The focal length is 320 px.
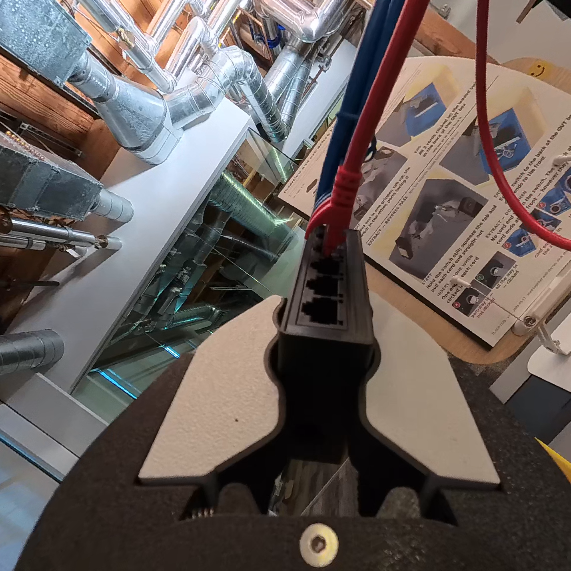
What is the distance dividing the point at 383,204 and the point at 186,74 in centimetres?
298.0

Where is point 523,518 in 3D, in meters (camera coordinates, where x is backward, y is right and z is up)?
(-0.048, 0.042, -0.041)

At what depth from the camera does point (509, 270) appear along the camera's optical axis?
34.5 cm

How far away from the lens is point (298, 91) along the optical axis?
11.718ft

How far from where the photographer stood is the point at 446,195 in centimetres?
39.7

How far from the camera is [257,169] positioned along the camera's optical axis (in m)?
3.992

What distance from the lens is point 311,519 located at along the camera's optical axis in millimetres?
48

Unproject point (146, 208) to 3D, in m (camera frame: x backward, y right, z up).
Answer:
(-2.963, -1.132, 0.622)

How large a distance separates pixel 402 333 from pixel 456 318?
0.312 metres

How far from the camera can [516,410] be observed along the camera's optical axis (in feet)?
1.390

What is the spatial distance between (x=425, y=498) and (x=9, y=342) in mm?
3414

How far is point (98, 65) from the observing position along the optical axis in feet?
7.037

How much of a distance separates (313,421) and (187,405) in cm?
3.7

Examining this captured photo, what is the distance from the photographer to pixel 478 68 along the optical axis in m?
0.199

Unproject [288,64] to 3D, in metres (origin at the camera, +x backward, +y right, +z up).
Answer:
(-3.340, 0.078, 2.076)

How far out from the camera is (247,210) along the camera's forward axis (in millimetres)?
5066

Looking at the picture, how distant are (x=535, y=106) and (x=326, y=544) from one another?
19.88 inches
